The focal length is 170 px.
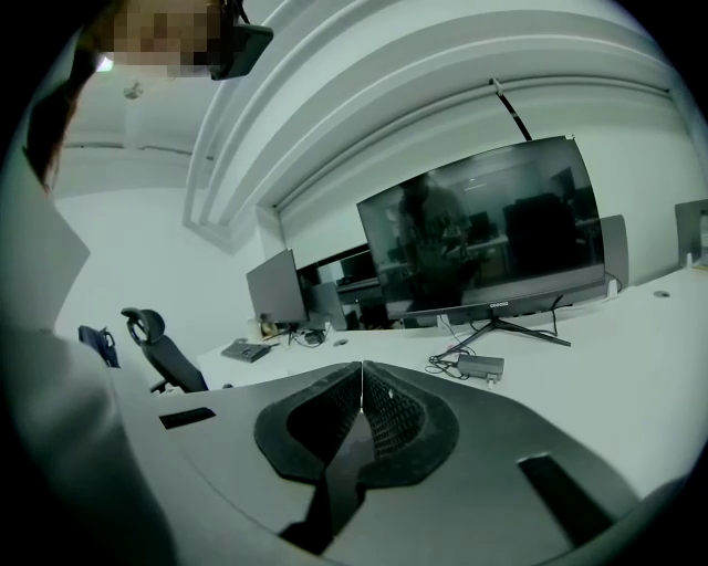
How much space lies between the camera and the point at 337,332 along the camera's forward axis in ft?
2.592

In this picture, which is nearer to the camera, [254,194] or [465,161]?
[465,161]

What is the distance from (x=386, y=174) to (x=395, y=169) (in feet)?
0.172

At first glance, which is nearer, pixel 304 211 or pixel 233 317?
pixel 304 211

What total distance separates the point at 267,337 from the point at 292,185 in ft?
3.536

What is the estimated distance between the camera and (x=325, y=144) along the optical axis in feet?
2.492

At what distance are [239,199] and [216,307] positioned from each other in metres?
1.050

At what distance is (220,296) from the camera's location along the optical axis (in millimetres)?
1365

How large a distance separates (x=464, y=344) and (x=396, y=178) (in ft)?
2.622

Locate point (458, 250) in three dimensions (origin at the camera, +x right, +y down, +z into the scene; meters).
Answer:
(0.225, -0.074, 0.351)

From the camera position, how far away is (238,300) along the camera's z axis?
1501mm

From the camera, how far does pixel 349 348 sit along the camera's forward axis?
0.587m

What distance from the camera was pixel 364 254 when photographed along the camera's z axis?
1008 mm

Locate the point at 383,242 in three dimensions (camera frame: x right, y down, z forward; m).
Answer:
(0.059, -0.108, 0.445)

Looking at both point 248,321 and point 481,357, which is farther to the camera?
point 248,321

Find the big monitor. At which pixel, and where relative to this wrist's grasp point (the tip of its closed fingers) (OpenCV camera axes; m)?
(487, 238), offset (0.286, -0.151, 0.205)

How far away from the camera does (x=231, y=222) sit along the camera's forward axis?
142.9 centimetres

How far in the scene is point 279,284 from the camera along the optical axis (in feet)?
2.655
